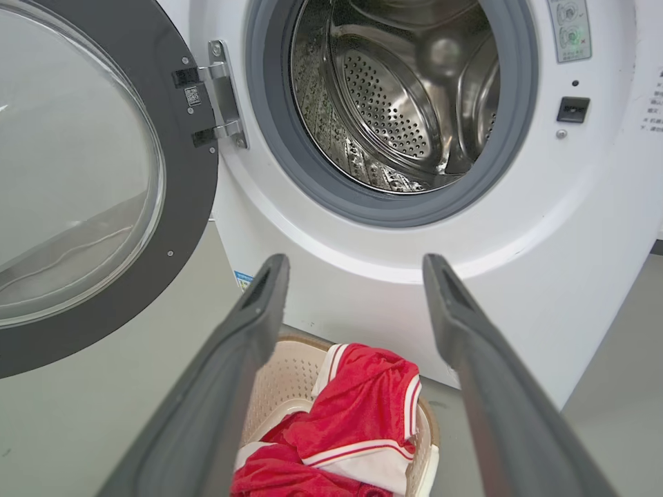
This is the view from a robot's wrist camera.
**Question:** how far away is the surface at (438, 385) from the surface at (242, 30)
In inches, please. Just the number.
**Answer:** 24.7

**Question:** Kindly provide the distance between the surface at (411, 405) and the surface at (8, 441). In inches, please. Just the number.
**Answer:** 28.7

**Question:** Length of the straight line joining the surface at (551, 261) and the surface at (526, 226)? In inches, please. Just the number.
**Answer:** 1.8

**Question:** Depth of the surface at (8, 441) from the viewer? In inches, please. Just the number.
**Answer:** 24.3

